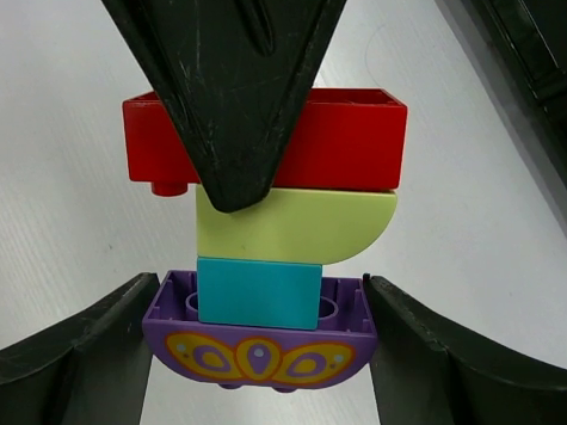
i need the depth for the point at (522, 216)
34.4 cm.

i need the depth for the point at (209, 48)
9.1 cm.

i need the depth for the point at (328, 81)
34.2 cm.

